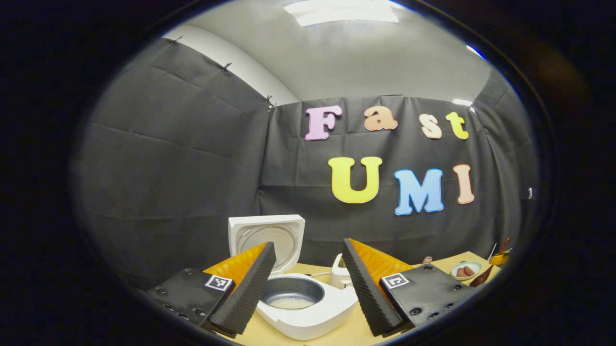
Q1. For my depth test, please say which of point (360, 220) and point (311, 83) is the farther object.
A1. point (311, 83)

Q2. Report the point-to-point distance between point (308, 196) and point (327, 94).
A2. 2605 mm

Q3. Of point (291, 90) and point (308, 196), is the latter farther from the camera?
A3. no

Q4. Say which is more distant from the camera: point (327, 94) or point (337, 202).
A4. point (327, 94)

